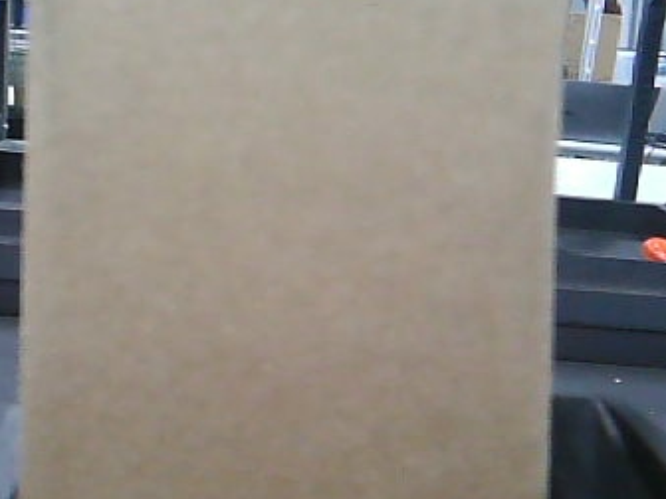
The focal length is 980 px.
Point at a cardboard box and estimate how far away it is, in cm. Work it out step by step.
Location: (288, 193)
Edges: (24, 228), (553, 231)
Size in pixels = sqrt((553 - 24)**2 + (231 - 228)**2) = 529 px
True size ~ 5.1 cm
Depth = focal length * true size / size in pixels = 980 * 5.1 / 529 = 9.4 cm
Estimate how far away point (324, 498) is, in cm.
9.4
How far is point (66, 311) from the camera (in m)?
0.093
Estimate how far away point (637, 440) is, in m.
0.100
